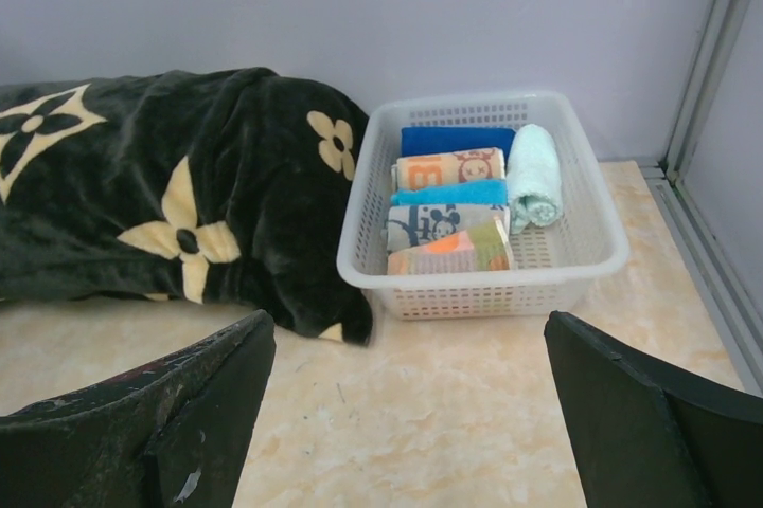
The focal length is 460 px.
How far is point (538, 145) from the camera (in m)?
0.560
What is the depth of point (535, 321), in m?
0.483
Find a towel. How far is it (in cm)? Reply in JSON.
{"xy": [532, 175], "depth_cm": 53.6}
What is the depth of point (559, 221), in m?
0.548
